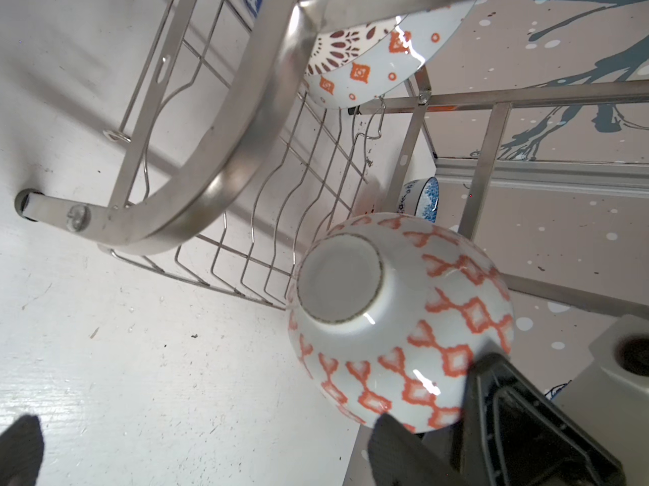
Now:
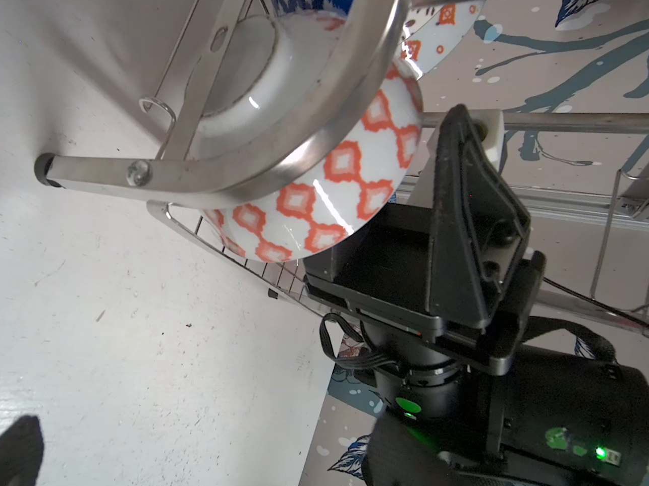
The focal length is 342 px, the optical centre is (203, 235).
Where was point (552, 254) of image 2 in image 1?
[643, 240]
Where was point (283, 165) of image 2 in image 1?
moved
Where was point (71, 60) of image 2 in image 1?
[41, 92]
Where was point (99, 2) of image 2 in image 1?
[65, 31]
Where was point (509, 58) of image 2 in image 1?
[569, 17]
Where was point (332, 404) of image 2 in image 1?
hidden
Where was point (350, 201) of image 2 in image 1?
moved
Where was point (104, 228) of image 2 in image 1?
[90, 249]
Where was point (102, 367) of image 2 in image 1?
[100, 382]
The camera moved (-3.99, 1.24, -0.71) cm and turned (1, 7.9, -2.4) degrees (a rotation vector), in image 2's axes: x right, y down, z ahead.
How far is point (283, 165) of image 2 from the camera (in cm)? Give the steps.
In image 1: it moved, so can't triangulate
Depth ≈ 9.3 cm
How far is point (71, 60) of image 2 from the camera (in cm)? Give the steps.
In image 1: (41, 92)
Lens distortion: small, but non-square pixels can throw off triangulation
Depth ≈ 17.8 cm
